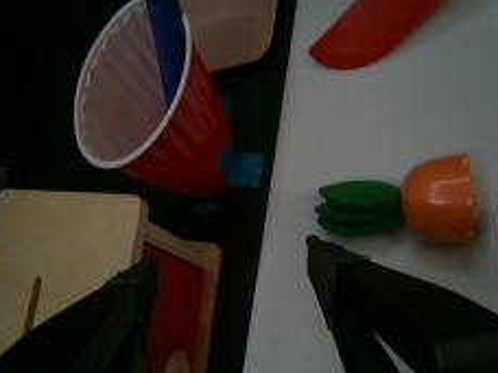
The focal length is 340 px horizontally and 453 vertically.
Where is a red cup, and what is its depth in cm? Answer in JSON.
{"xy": [123, 121], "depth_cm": 26.1}
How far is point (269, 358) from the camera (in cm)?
23.6
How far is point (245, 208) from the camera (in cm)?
26.9
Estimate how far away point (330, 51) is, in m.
0.255
